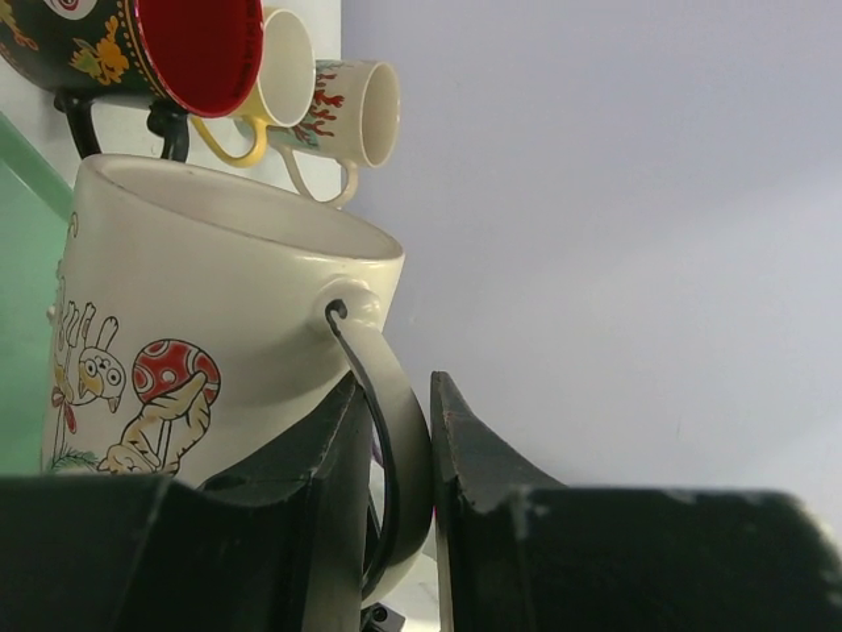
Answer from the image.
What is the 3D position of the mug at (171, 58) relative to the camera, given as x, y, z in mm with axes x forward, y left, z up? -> (335, 161, 172)
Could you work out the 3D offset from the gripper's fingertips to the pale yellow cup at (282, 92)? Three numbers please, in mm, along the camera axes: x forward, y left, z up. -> (258, 103, 198)
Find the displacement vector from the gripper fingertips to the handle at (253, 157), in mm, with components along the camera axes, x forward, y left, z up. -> (235, 118, 140)
